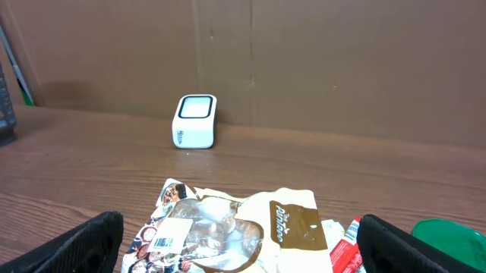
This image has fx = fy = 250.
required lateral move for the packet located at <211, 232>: left
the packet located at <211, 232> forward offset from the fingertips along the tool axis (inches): 5.8
